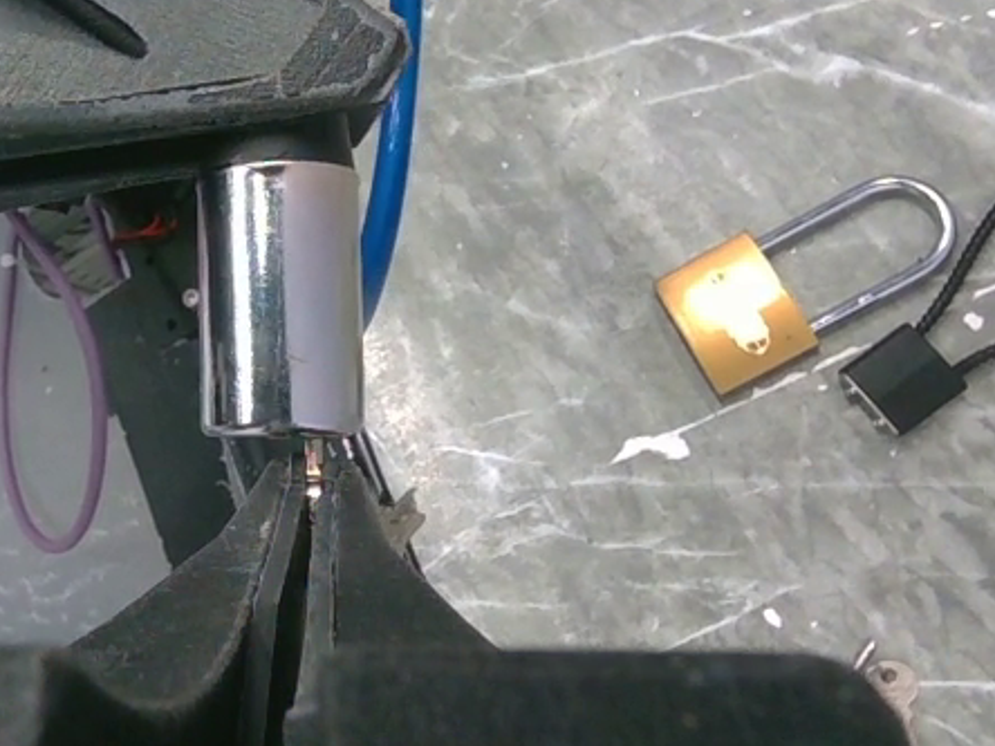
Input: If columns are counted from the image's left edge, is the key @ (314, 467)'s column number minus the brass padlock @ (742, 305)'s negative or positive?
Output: negative
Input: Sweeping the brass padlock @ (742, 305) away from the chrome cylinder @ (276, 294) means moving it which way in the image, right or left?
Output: right
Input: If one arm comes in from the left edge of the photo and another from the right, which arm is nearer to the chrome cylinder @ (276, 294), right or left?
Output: left
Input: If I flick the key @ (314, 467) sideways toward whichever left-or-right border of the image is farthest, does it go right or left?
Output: right
